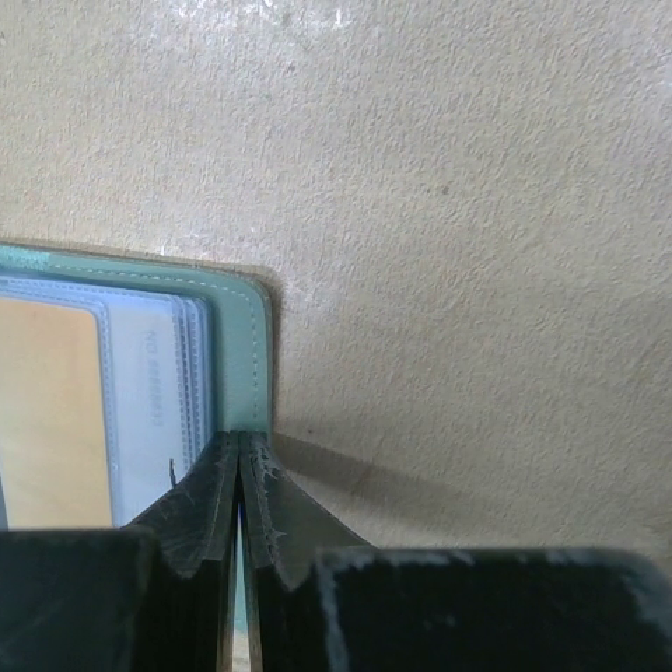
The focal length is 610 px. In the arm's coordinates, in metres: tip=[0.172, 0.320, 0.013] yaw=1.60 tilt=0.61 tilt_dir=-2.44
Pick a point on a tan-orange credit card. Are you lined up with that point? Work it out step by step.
Tan-orange credit card: at (13, 349)
Where the gripper would land if lowered vertically: (250, 441)
Offset right in the picture: about -0.060 m
Offset up in the picture: about 0.021 m
Picture right, in the arm's axes = (cos(yaw), sin(yaw)) = (cos(1.60), sin(1.60)) = (-0.029, 1.000)
Picture up, in the arm's axes = (-sin(yaw), cos(yaw)) = (-1.000, -0.029)
Move = offset right * picture right + offset up * picture up = -0.060 * (-0.029, 1.000) + 0.021 * (-1.000, -0.029) = (-0.019, -0.061) m
Goal = tip + move = (0.172, 0.320) + (-0.019, -0.061) = (0.153, 0.259) m
Distance to move = sqrt((-0.019)^2 + (-0.061)^2) = 0.064 m
Lined up (within 0.02 m)? 0.064 >= 0.02, so no
